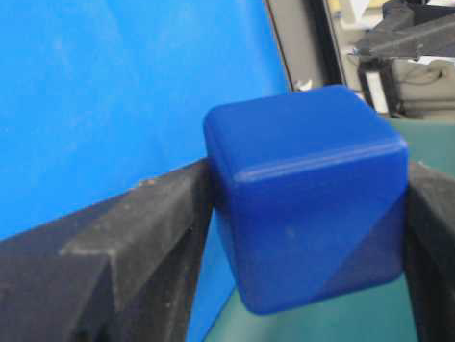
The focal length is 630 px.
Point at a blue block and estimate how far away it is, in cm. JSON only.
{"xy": [311, 170], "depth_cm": 13.4}
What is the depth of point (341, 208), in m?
0.139
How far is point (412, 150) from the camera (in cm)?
82.7
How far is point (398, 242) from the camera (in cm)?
14.9
